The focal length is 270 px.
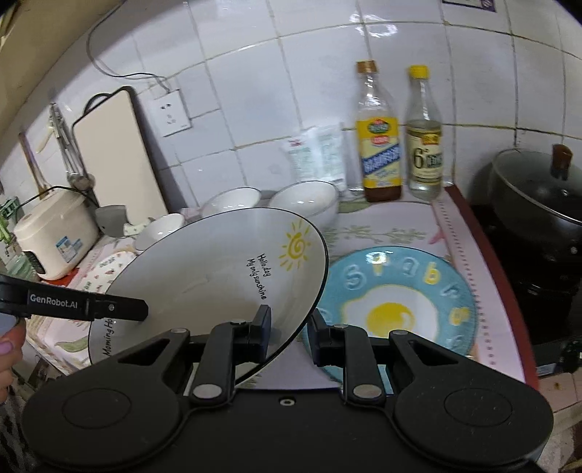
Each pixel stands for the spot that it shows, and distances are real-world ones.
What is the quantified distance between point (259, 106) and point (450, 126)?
14.89 inches

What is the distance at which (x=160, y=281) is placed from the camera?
220 millimetres

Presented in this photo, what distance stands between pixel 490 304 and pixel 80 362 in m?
0.650

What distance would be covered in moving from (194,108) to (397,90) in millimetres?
409

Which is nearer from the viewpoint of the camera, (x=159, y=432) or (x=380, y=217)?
(x=159, y=432)

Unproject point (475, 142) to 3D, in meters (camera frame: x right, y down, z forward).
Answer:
(0.382, -0.223, 0.416)

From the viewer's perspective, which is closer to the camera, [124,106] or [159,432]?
[159,432]

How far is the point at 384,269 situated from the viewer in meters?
0.341

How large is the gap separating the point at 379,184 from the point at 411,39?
29.1 centimetres

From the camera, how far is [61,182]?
2.225 feet

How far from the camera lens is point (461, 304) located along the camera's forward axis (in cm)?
25.8

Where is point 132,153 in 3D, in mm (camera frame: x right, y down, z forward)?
(-375, -239, 548)

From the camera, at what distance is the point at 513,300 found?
25.2cm

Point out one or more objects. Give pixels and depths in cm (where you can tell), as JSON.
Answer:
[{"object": "rice cooker", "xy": [51, 237]}, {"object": "blue egg plate", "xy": [397, 298], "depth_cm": 31.4}, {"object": "cutting board", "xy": [120, 153], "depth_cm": 55.5}]

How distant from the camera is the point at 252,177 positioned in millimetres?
589

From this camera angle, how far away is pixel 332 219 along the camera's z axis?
1.430ft

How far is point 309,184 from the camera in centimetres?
48.1

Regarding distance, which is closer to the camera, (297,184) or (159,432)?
(159,432)
